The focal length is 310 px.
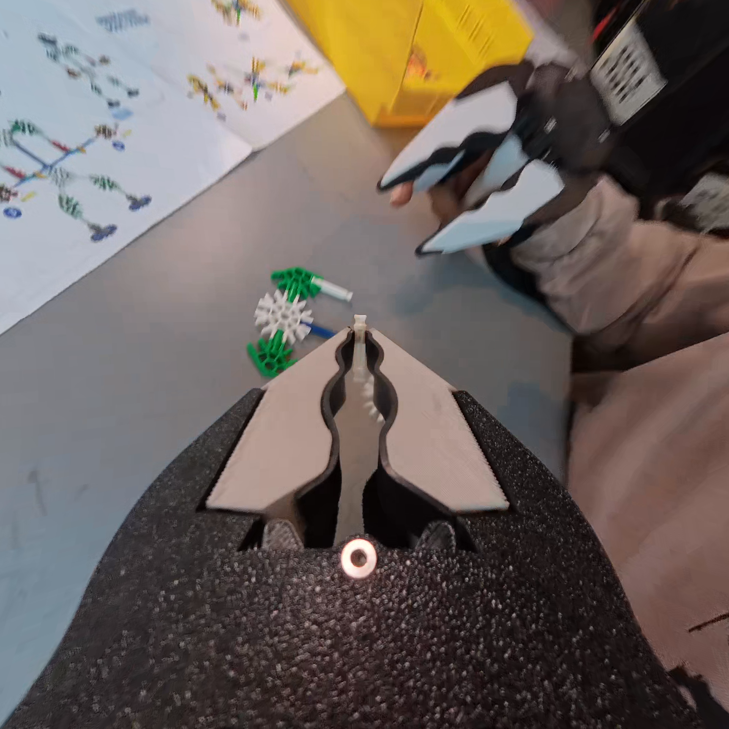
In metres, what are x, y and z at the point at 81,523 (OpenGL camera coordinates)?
(-0.124, -0.070, -0.134)

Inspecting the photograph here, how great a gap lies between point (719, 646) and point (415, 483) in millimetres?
231

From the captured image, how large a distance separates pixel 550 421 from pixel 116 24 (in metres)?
0.49

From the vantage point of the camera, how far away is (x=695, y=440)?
217mm

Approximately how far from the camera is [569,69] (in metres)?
0.19

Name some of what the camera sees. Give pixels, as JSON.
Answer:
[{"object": "short white rod", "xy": [360, 347]}]

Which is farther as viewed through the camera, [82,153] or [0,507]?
[82,153]

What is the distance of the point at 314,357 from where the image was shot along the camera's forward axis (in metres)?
0.11

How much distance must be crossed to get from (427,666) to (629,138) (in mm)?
989

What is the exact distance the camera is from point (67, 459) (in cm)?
13.9

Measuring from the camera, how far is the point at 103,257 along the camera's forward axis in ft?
0.57

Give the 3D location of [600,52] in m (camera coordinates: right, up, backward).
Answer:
(0.656, 0.869, -0.852)

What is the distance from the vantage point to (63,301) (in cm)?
15.9

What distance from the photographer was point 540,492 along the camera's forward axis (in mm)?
67

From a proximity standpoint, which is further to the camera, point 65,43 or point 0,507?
point 65,43

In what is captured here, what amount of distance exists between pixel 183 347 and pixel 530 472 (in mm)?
182

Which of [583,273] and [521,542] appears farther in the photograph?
[583,273]

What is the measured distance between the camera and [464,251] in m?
0.34
